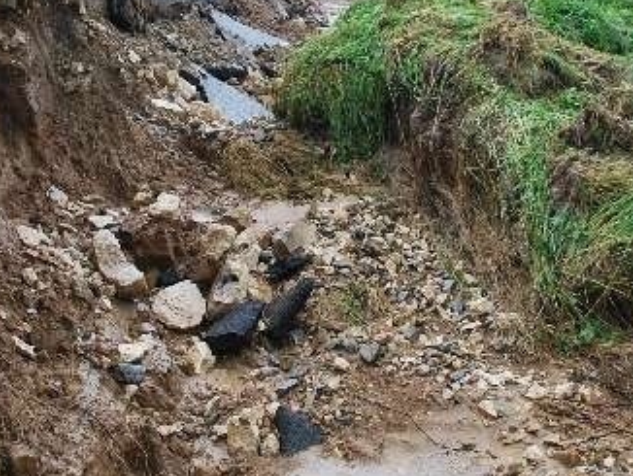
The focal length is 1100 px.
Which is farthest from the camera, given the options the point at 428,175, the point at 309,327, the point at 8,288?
the point at 428,175

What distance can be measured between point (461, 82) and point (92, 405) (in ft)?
12.9

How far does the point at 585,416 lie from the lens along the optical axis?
565 cm

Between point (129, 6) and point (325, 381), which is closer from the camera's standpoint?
point (325, 381)

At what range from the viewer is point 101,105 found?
7432 millimetres

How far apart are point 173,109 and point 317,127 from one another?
1.18 metres

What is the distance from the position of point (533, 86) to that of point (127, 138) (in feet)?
9.43

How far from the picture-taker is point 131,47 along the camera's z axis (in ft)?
28.1

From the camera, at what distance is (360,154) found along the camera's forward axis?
8.33 m

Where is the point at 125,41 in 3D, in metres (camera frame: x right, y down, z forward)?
(-1.49, -1.53, 8.57)

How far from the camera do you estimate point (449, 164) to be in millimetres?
7683

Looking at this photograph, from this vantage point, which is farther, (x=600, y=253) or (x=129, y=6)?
(x=129, y=6)

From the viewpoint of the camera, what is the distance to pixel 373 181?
813 centimetres

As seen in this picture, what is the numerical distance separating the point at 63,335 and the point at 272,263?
1723 mm

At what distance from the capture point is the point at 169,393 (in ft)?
18.5

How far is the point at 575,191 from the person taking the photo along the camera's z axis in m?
6.57

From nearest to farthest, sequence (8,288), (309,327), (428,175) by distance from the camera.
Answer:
(8,288) → (309,327) → (428,175)

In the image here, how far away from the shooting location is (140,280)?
6.20 metres

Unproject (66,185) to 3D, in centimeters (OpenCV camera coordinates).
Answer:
(-151, -32, 667)

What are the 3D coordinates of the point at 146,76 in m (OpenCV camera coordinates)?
(-1.29, -1.23, 8.37)

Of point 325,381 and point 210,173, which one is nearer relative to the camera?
point 325,381

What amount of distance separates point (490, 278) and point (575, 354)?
2.84ft

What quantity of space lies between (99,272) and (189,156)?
6.47ft
